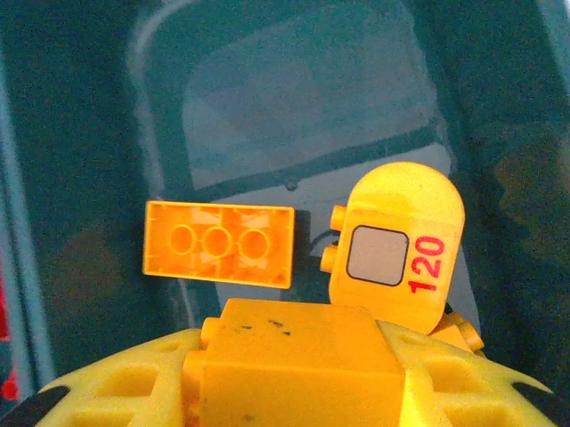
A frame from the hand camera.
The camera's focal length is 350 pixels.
The yellow block at x=298, y=364 from point x=297, y=80, distance in cm?
13.2
Which of these two is further from the camera: the yellow block at x=298, y=364, the upturned orange brick at x=218, y=243?
upturned orange brick
If you stretched a string from the upturned orange brick at x=218, y=243 straight to point x=158, y=209, how long would it be in cm?
3.2
